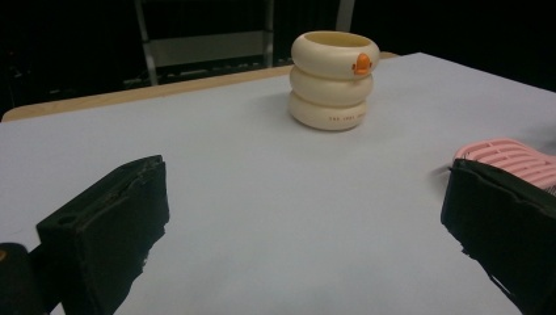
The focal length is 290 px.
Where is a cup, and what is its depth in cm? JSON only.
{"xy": [335, 79], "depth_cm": 31.2}
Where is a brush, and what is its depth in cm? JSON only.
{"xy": [505, 158], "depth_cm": 26.4}
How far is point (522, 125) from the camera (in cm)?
39.1
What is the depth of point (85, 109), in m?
0.371
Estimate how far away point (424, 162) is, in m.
0.306
